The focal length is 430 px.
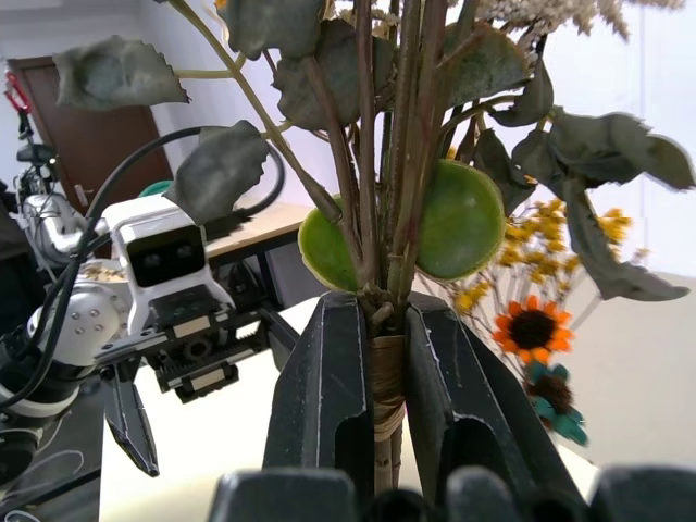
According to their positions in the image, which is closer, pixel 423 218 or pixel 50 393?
pixel 423 218

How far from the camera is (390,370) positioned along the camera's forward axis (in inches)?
3.51

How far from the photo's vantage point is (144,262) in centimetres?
23.6

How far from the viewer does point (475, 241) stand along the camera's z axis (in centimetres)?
9.3

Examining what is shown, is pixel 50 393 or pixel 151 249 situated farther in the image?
pixel 50 393

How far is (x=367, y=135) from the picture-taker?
89 millimetres

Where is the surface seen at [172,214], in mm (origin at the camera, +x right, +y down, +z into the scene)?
(-101, -27, 253)

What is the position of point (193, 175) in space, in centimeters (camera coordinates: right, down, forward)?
(-4.5, -2.6, 12.9)

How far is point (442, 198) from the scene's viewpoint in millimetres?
93

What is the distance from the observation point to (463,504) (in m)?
0.045

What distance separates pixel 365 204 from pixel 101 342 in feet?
0.976

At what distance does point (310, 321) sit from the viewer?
85 millimetres

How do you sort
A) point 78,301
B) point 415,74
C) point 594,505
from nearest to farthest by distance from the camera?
point 594,505
point 415,74
point 78,301

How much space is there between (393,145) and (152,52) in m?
0.091

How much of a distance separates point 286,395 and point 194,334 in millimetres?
186

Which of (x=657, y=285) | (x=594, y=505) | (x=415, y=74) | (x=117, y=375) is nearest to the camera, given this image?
(x=594, y=505)

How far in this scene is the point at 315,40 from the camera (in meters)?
0.088

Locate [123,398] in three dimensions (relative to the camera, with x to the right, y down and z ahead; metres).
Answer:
(-0.109, 0.068, 0.211)

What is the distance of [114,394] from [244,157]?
0.502 ft

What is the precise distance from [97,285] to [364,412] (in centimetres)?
29.8

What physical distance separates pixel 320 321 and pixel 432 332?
0.020 m

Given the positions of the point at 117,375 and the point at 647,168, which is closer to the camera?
the point at 647,168

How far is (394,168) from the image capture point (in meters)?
0.089
